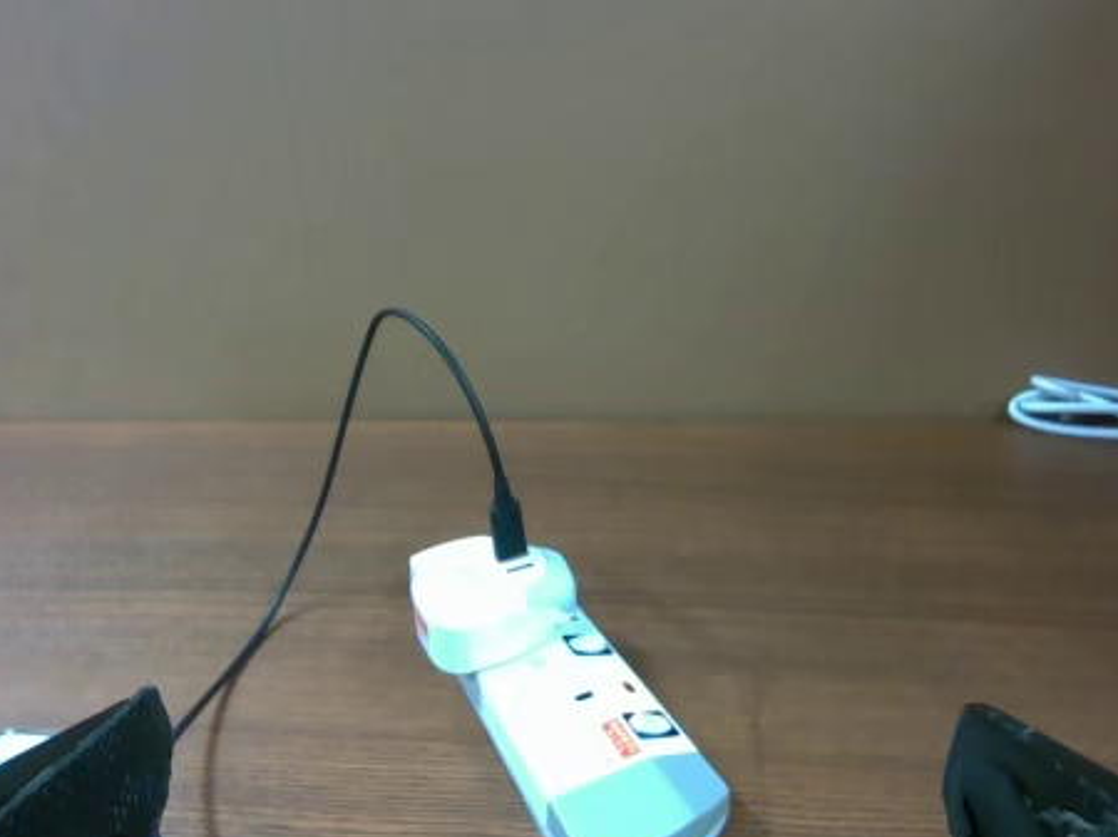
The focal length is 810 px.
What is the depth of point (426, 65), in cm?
54.5
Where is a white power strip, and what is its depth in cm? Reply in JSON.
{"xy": [612, 773], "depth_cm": 29.3}
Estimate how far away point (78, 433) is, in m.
0.646
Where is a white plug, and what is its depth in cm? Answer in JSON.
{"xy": [493, 607], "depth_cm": 33.9}
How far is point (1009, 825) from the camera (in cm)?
8.2
